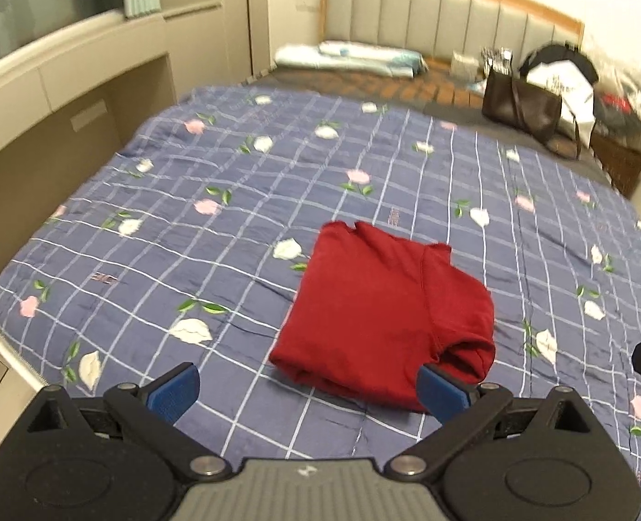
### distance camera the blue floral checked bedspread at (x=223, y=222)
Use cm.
59 cm

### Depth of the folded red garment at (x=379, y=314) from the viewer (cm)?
41 cm

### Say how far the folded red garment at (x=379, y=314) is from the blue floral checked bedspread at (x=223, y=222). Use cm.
33 cm

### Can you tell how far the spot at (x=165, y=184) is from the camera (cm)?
67 cm

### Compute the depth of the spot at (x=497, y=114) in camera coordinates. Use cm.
106 cm

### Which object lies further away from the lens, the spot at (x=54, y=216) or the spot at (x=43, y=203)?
the spot at (x=43, y=203)

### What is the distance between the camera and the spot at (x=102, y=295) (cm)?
46 cm

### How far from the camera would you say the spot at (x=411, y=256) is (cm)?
48 cm

